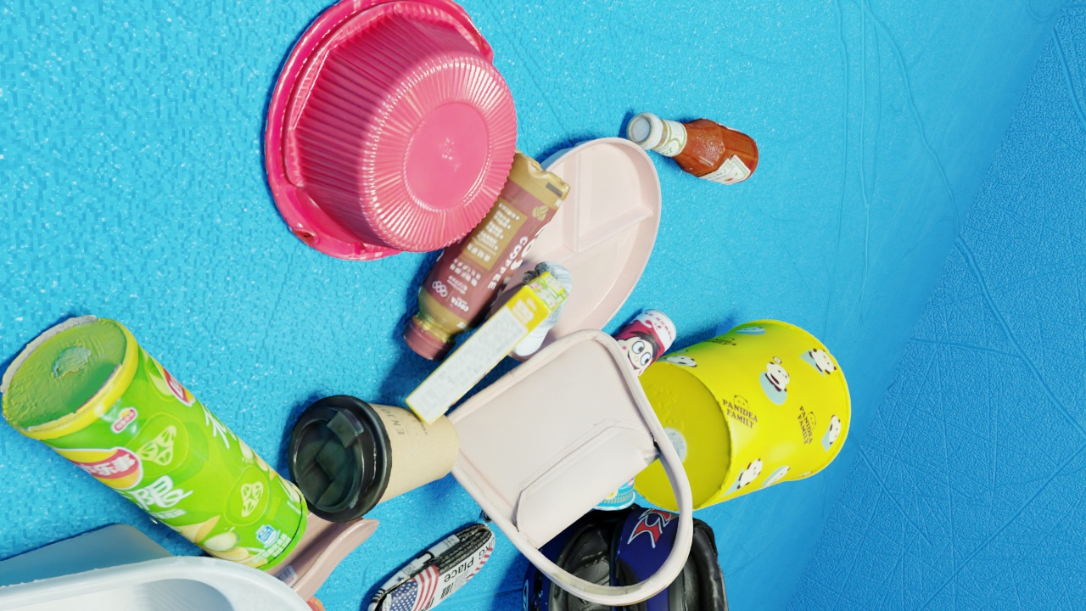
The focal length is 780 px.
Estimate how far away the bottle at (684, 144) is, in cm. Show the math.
Opposite edges: (630, 120), (755, 170)
Actual size across the view ≈ 13.8 cm
Size in the image = sqrt((755 - 630)^2 + (170 - 120)^2) = 135 px
Depth = focal length * actual size / size in the image = 780 * 13.8 / 135 = 79.7 cm
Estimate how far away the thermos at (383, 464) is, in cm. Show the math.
Opposite edges: (287, 456), (457, 456)
Actual size across the view ≈ 13.5 cm
Size in the image = 457 - 287 = 170 px
Depth = focal length * actual size / size in the image = 780 * 13.5 / 170 = 61.9 cm
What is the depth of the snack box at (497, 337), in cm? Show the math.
Opposite edges: (415, 414), (558, 279)
Actual size across the view ≈ 16.1 cm
Size in the image = sqrt((558 - 415)^2 + (414 - 279)^2) = 197 px
Depth = focal length * actual size / size in the image = 780 * 16.1 / 197 = 63.7 cm
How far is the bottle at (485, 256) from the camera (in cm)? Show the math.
Opposite edges: (545, 170), (414, 350)
Actual size across the view ≈ 17.5 cm
Size in the image = sqrt((545 - 414)^2 + (350 - 170)^2) = 223 px
Depth = focal length * actual size / size in the image = 780 * 17.5 / 223 = 61.2 cm
